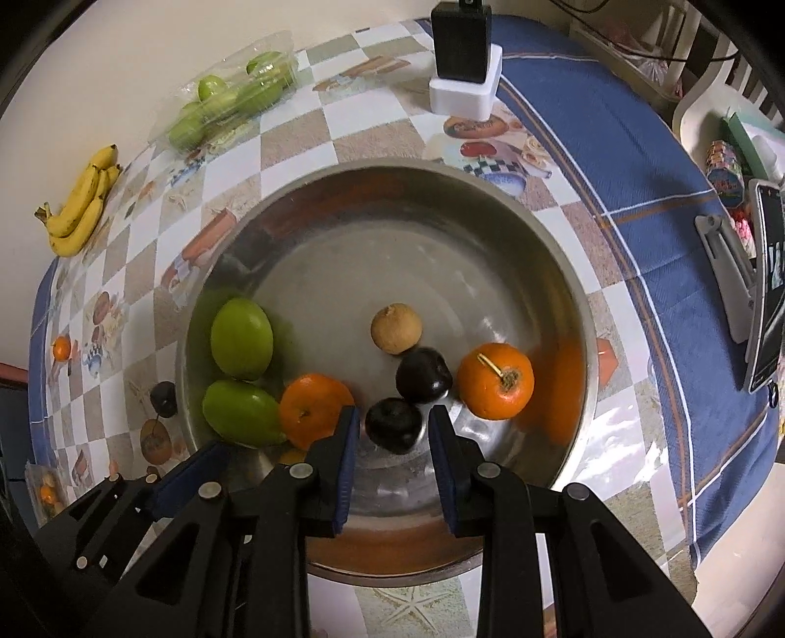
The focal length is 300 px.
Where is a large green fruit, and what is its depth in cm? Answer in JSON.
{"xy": [235, 408], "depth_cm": 14.6}
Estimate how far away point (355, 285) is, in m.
0.178
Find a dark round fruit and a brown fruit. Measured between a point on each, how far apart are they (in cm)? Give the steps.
Dark round fruit: at (423, 377), depth: about 14.0 cm
Brown fruit: at (396, 326), depth: about 14.6 cm
Gap in the image plane: about 2.7 cm
Depth gap = 14.6 - 14.0 = 0.6 cm
Straight-line distance = sqrt(gap in the image plane^2 + depth gap^2) = sqrt(2.7^2 + 0.6^2) = 2.8 cm
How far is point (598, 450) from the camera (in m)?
0.135
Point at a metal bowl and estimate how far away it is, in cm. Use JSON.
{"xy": [358, 238], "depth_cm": 18.2}
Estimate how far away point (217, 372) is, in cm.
17.2
